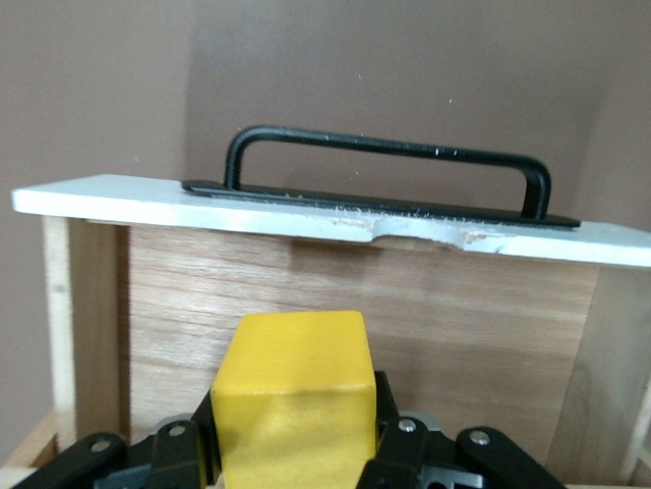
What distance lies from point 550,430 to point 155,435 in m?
0.26

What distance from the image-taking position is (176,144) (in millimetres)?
322

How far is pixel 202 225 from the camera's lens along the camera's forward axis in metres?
0.15

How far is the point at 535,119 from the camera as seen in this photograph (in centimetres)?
34.2

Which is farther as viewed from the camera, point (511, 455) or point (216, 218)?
point (216, 218)

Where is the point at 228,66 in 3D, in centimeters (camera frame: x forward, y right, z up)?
(31.0, -7.9, 14.2)

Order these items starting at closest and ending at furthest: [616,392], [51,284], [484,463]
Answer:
[484,463] → [51,284] → [616,392]

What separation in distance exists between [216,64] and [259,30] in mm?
43

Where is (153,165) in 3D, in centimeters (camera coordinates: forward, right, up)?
(32.3, -14.4, 6.6)

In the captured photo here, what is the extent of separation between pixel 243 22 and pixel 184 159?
11.6 centimetres

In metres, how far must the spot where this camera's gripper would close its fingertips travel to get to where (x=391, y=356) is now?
0.09

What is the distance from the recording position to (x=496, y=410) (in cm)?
25.3

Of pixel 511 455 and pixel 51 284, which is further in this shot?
pixel 51 284

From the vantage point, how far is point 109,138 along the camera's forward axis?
0.32 metres

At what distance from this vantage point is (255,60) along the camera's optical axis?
31.0cm

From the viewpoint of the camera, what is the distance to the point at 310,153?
33.3 cm

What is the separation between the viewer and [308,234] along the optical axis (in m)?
0.15

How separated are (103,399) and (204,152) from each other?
198 millimetres

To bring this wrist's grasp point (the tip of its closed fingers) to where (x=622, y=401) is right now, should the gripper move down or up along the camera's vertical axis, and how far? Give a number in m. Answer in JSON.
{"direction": "down", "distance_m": 0.027}

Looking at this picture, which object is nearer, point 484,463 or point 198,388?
point 484,463

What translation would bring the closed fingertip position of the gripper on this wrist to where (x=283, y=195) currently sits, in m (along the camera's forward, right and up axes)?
(0.014, -0.009, 0.083)

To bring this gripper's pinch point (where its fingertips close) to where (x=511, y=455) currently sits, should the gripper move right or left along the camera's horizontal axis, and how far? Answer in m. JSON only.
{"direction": "right", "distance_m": 0.057}

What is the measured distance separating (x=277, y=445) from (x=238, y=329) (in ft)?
0.15

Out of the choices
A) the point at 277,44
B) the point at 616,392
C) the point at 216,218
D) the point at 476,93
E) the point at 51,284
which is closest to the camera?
the point at 216,218

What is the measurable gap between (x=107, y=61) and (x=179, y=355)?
9.20 inches

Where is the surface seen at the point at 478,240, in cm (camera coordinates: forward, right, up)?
(15.9, 6.1, 0.2)

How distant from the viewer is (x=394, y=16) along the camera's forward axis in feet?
1.01
